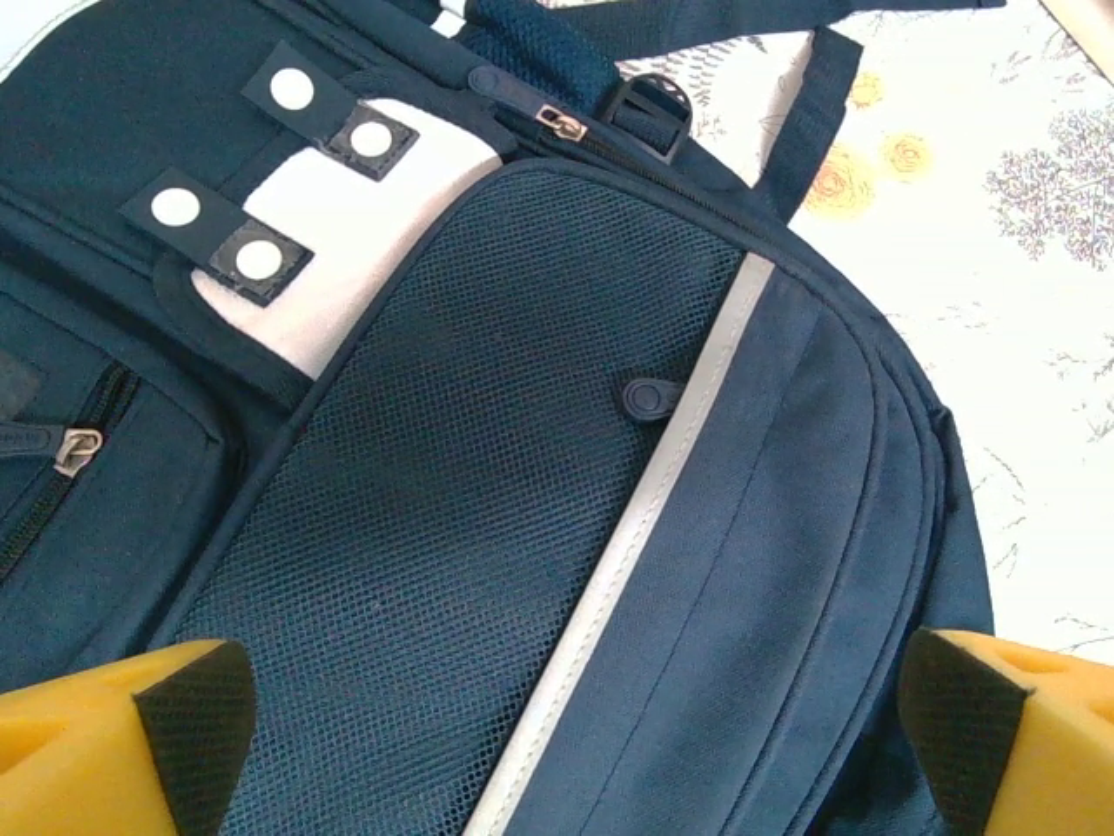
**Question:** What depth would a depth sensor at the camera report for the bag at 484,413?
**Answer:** 19.8 cm.

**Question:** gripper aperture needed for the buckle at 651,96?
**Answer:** 3.3 cm.

